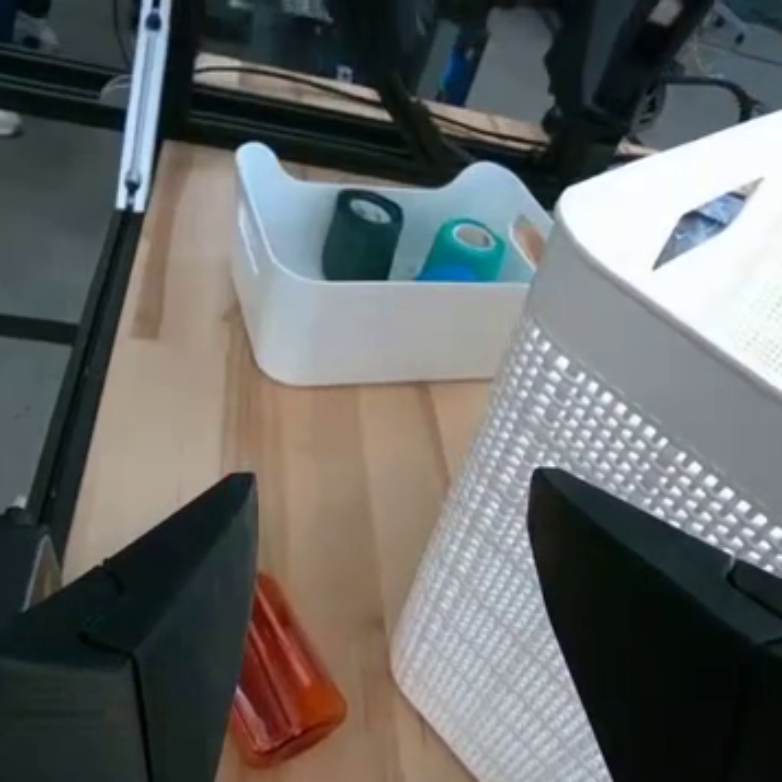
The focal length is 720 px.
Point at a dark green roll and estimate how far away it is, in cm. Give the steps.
Location: (358, 228)
Edges: (329, 230), (395, 248)
Size in pixels = sqrt((395 - 329)^2 + (248 - 230)^2) = 68 px
True size ≈ 4.3 cm
Distance from the camera = focal length * true size / size in pixels = 720 * 4.3 / 68 = 45.5 cm
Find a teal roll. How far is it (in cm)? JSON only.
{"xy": [467, 246], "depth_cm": 44.2}
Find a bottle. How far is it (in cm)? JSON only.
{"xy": [283, 680], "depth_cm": 26.4}
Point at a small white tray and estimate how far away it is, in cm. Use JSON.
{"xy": [369, 309], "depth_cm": 37.1}
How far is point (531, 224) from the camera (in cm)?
45.5
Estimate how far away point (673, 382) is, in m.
0.154
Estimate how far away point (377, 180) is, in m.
0.606
